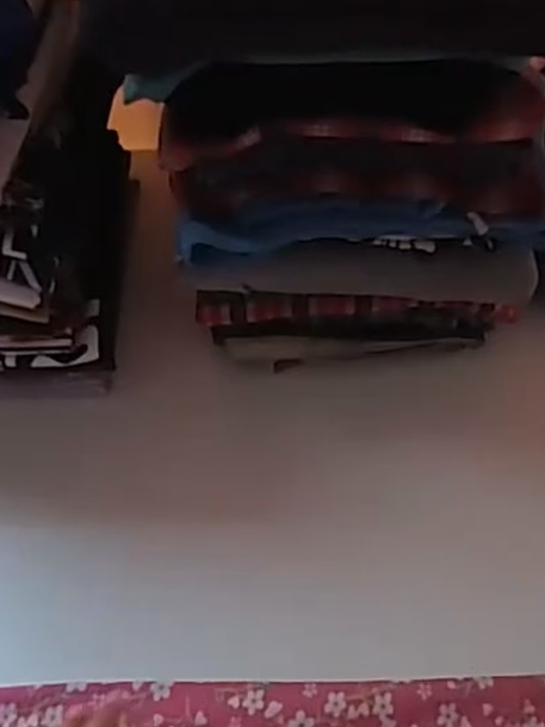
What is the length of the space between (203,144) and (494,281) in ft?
0.744

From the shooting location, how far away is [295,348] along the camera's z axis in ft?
2.059

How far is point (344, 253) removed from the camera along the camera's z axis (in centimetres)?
55.7

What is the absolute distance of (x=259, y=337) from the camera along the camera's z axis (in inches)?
24.57

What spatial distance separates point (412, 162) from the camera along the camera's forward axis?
1.611 ft

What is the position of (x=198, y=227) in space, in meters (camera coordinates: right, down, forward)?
(-0.047, -0.089, 0.528)

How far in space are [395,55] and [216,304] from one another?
22.6cm

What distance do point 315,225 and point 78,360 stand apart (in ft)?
0.676

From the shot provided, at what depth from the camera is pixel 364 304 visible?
60.6 centimetres

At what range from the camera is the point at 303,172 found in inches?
19.94

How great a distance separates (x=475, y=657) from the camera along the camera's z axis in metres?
0.645

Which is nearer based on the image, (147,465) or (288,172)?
(288,172)

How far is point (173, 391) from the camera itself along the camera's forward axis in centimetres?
64.2

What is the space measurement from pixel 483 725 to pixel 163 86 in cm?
43.4

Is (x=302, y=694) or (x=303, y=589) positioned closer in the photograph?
(x=302, y=694)

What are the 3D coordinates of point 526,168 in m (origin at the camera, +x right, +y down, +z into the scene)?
(0.171, -0.131, 0.526)

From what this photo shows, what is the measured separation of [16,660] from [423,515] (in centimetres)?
33.5

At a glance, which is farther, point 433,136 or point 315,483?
point 315,483

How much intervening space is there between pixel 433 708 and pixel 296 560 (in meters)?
0.194

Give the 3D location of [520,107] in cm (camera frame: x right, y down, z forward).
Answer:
(15.4, -15.8, 48.6)

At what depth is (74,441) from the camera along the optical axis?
2.068ft
